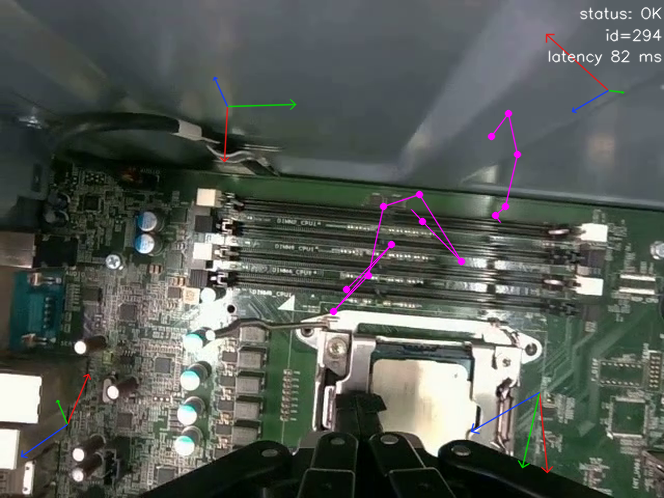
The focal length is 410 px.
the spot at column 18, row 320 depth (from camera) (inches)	6.2
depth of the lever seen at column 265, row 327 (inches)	6.7
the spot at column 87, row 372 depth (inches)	6.7
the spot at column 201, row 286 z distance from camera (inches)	6.0
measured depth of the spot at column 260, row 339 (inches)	6.5
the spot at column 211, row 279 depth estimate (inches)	6.1
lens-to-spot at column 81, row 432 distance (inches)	6.7
